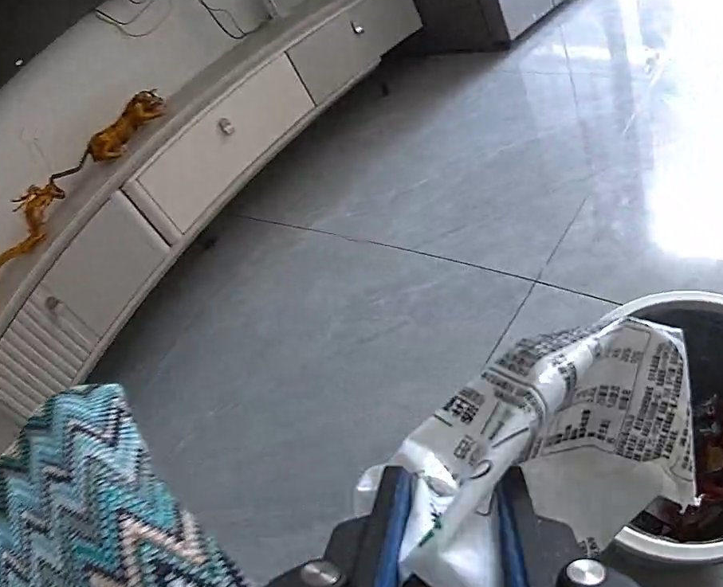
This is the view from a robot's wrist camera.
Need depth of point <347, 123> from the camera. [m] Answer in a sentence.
The range from the camera to point <347, 123> is 1.61 m.
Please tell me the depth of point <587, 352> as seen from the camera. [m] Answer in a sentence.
The image puts point <587, 352> at a depth of 0.12 m.
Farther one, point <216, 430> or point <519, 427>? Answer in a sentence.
Of point <216, 430> and point <519, 427>, the one farther from the camera is point <216, 430>.
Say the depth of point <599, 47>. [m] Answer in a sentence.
From the viewpoint of this photo, point <599, 47> is 1.33 m away.
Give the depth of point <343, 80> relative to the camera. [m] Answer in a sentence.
Point <343, 80> sits 1.49 m from the camera.
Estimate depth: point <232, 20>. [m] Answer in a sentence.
The z-distance from the camera to point <232, 20> is 1.45 m.
